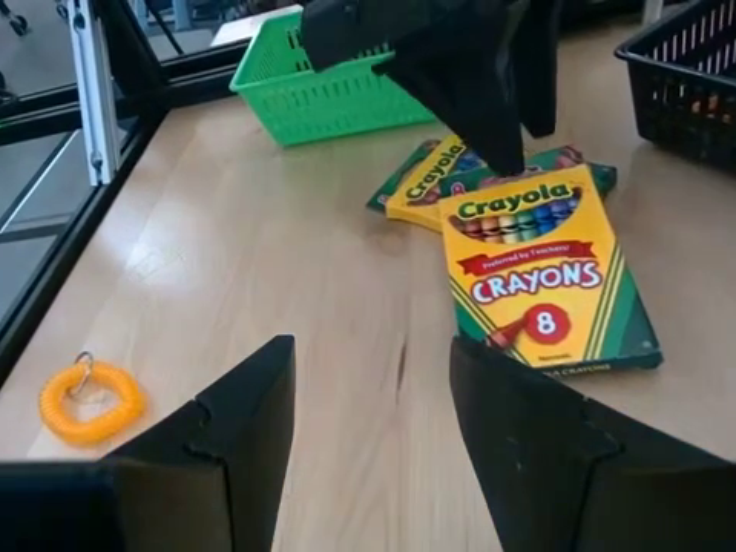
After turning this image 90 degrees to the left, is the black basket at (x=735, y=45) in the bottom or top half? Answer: top
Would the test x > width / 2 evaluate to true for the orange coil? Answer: no
